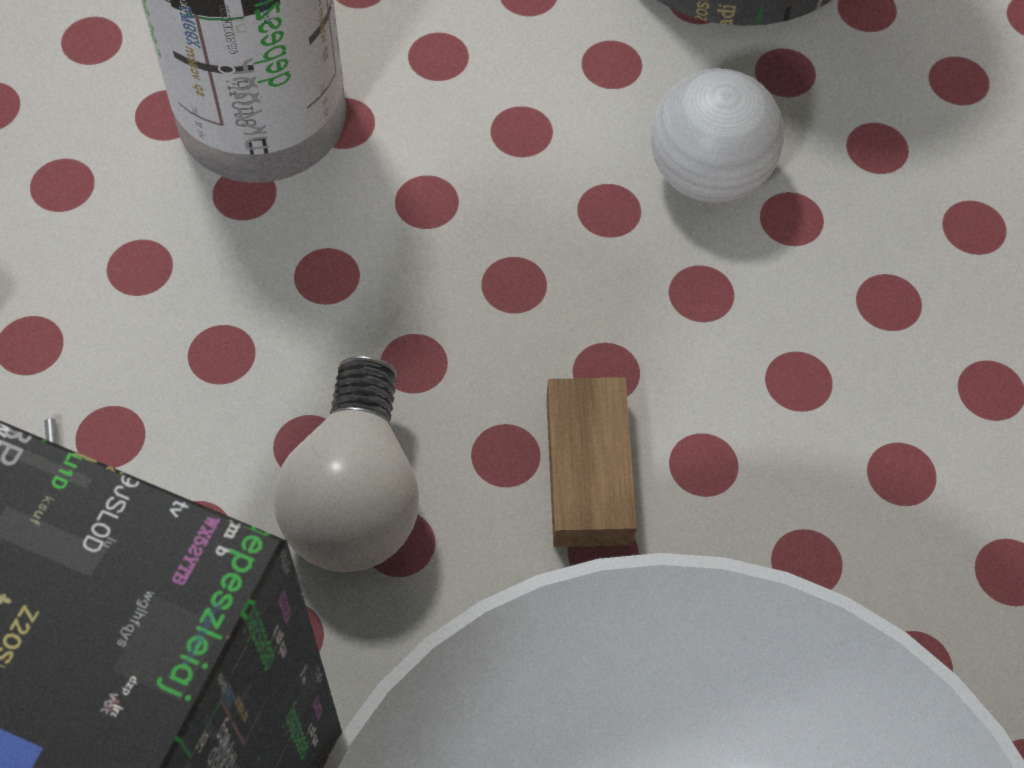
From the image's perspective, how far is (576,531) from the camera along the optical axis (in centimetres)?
43.1

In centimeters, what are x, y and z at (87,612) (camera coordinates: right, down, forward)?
(-6.7, 3.6, 25.3)

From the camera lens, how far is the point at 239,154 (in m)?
0.481

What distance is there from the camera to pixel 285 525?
0.415m

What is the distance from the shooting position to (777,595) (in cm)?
38.0

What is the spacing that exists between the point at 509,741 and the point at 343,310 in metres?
0.144

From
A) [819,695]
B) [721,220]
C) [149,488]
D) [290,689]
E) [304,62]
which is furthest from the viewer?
[721,220]

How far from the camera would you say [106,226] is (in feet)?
1.592

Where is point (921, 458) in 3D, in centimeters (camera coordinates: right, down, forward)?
(11.7, 2.1, 45.5)

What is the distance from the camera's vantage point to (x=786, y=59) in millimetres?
519

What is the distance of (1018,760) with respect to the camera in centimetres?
35.9

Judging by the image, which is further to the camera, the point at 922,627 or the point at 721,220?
the point at 721,220

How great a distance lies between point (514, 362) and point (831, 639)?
0.433 ft

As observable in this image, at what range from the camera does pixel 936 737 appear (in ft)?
1.231

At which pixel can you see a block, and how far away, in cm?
[590,462], 43.9 cm

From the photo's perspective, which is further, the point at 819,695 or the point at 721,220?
the point at 721,220

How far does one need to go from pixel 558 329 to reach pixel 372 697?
0.483 ft
